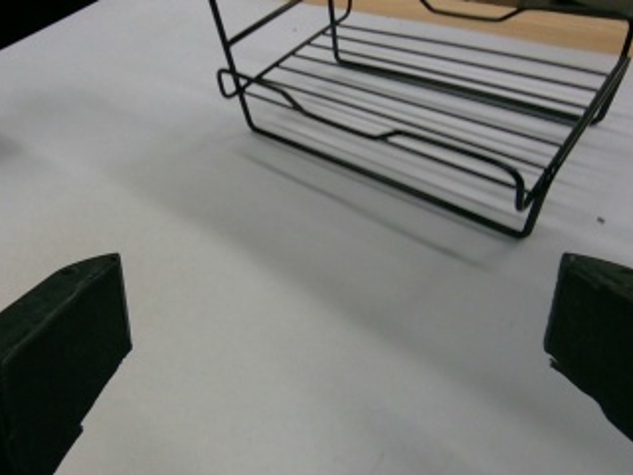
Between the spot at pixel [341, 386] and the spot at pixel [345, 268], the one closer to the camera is the spot at pixel [341, 386].
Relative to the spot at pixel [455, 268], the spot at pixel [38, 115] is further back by 6.7 inches.
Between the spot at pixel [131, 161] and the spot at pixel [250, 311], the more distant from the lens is the spot at pixel [131, 161].
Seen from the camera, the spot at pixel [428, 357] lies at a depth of 7.3 inches.
